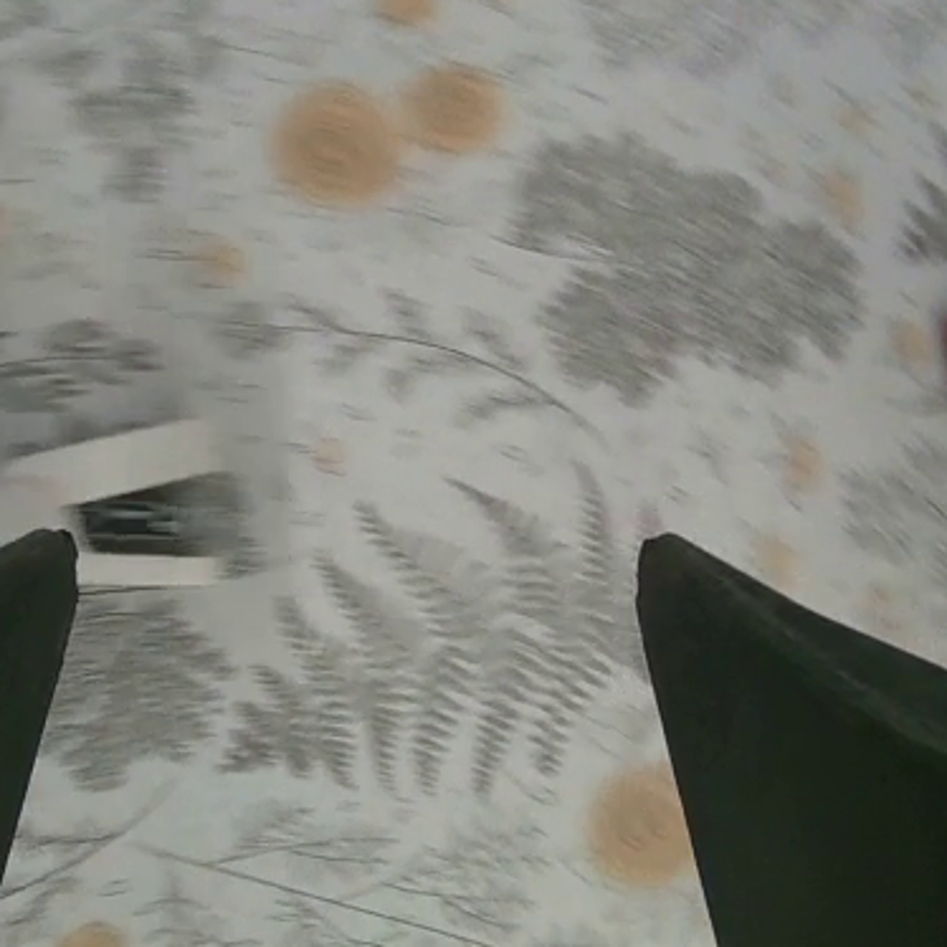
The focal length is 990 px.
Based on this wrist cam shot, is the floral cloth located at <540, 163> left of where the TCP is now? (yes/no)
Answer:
No
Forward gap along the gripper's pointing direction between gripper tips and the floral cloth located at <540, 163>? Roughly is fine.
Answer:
Along where the gripper points, the separation between its tips and the floral cloth located at <540, 163> is 0.19 meters.
